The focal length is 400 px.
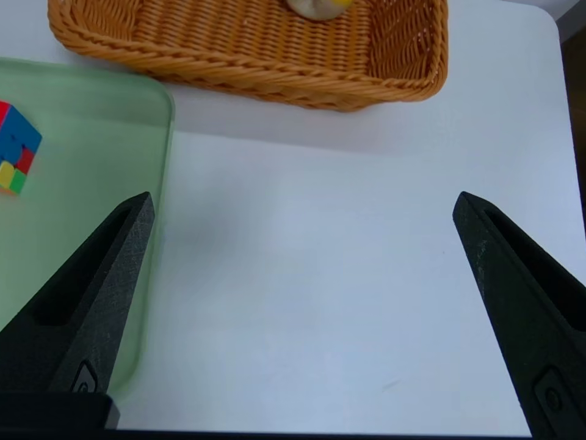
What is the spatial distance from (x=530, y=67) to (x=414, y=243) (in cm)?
25.4

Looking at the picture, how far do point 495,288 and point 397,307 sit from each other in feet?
0.841

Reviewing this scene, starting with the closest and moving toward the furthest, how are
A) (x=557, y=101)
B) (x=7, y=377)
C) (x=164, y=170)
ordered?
(x=7, y=377) < (x=164, y=170) < (x=557, y=101)

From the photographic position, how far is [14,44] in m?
0.341

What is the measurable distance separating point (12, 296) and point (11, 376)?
289 millimetres

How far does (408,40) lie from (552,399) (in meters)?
0.328

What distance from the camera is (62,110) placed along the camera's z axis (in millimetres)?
332

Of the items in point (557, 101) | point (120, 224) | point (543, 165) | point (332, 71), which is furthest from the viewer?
point (557, 101)

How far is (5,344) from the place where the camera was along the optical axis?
64 mm

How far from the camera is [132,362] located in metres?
0.294

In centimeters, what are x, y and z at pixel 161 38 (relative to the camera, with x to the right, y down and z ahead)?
(-12.1, -16.6, 35.5)

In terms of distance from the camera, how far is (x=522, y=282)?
8.7cm

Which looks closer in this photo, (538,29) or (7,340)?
(7,340)

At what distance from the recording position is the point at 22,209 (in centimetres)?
30.5

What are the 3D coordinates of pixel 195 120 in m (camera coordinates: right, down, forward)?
(-0.089, -0.090, 0.356)

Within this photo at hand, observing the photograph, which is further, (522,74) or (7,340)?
(522,74)

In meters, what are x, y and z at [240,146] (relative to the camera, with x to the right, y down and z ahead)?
(-0.048, -0.066, 0.358)

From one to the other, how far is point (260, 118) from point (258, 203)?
0.273 ft

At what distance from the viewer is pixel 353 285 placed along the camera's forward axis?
34.4cm

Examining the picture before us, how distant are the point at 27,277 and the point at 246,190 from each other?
0.188 metres

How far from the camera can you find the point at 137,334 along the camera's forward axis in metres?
0.300

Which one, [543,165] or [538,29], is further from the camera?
[538,29]

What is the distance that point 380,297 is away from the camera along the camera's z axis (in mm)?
345
